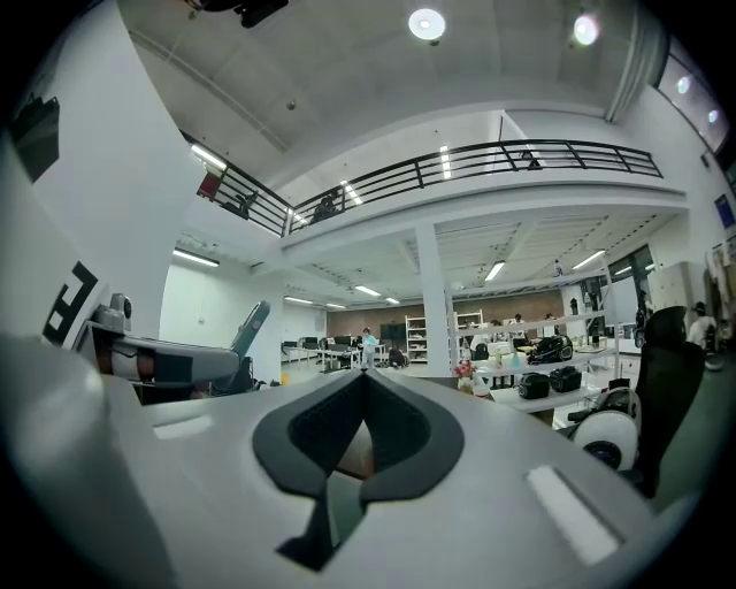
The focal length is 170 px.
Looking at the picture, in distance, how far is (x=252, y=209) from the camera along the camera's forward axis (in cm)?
263.1

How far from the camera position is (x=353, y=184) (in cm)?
270.1

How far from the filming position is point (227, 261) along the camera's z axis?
2947mm

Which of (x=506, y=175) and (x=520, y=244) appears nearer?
(x=506, y=175)

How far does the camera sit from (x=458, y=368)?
102.8 cm

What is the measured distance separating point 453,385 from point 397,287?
439.4 cm

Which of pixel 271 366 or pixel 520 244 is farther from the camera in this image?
pixel 271 366

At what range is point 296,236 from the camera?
8.505 feet

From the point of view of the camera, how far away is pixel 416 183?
223.6cm

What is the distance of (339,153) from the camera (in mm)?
2930

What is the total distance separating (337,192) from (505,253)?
10.900ft

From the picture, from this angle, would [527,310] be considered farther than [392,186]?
Yes

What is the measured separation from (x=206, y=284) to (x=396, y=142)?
5595 mm

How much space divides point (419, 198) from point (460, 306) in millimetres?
4913

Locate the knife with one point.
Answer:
[252,324]

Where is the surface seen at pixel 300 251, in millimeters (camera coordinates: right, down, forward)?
(-1032, -604, 2585)

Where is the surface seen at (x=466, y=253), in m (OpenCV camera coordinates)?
(1.903, -0.693, 3.018)

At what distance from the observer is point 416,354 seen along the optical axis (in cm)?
612.8
